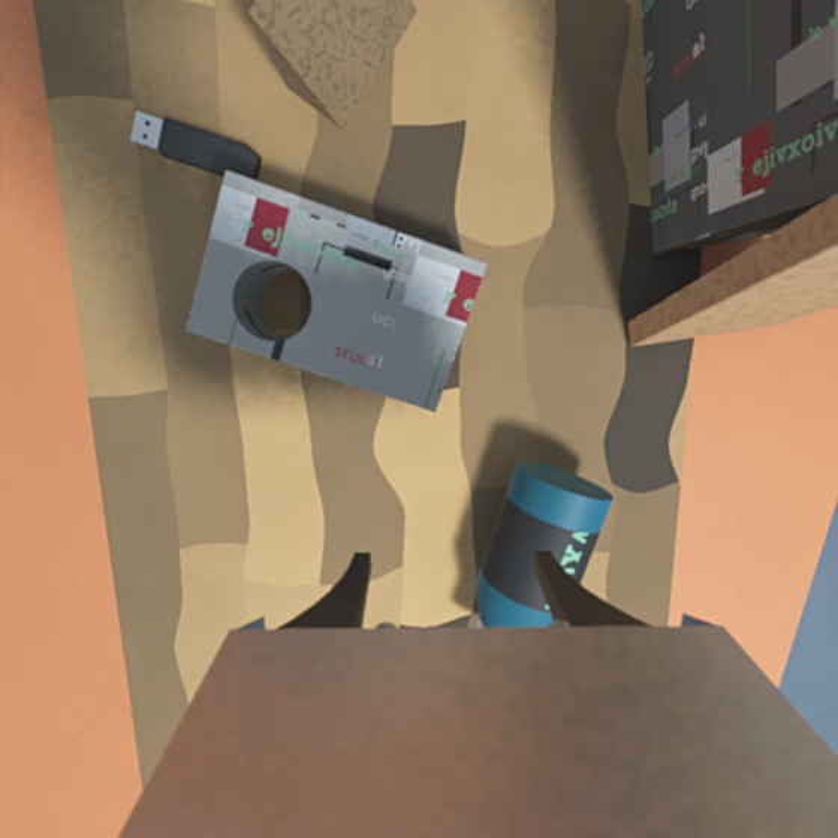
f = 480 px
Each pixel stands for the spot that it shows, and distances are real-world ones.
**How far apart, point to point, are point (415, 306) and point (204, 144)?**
about 4.5 inches

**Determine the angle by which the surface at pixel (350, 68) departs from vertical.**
about 31 deg

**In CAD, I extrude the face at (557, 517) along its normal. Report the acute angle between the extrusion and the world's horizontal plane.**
about 75 deg

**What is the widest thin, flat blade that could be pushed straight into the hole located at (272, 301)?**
about 1.2 inches

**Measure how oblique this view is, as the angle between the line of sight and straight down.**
about 10 deg

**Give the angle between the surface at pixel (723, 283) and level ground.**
about 90 deg

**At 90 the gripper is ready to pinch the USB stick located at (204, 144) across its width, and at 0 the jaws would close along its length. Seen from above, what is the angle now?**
about 18 deg

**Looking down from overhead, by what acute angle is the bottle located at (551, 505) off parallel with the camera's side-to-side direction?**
about 73 deg

